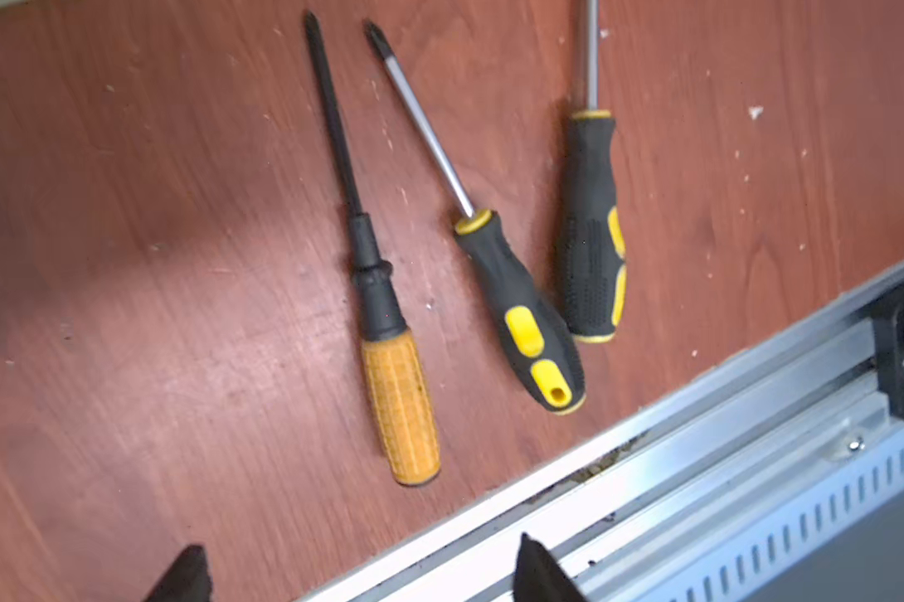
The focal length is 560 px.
(1) Does the gripper's current heading miss the amber-handled screwdriver @ column 398, row 390 by a distance exceeding 3 cm?
Solution: yes
(2) To keep away from the black-and-yellow rubber-handled screwdriver @ column 537, row 339, should the gripper head left or head right?
Solution: left
